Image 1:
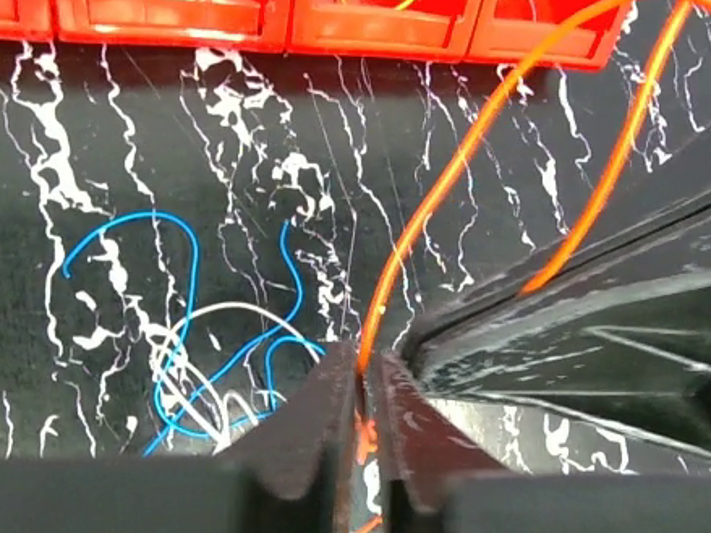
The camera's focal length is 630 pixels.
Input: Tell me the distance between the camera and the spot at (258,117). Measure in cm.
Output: Its depth is about 38.7 centimeters.
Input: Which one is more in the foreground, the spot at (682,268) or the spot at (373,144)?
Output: The spot at (682,268), I think.
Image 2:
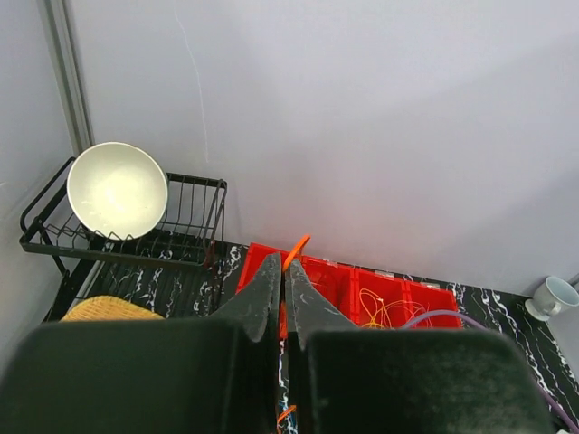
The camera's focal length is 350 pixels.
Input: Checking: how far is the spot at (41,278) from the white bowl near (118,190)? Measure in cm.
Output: 21.6 centimeters
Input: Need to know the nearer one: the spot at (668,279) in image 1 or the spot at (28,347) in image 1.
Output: The spot at (668,279) in image 1 is closer.
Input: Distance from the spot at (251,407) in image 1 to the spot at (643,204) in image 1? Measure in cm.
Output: About 26.7 centimeters apart.
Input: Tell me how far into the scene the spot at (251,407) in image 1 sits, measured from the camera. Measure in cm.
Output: I'd estimate 34.8 centimeters.
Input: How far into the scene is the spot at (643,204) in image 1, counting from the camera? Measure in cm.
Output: Around 12.4 centimeters.
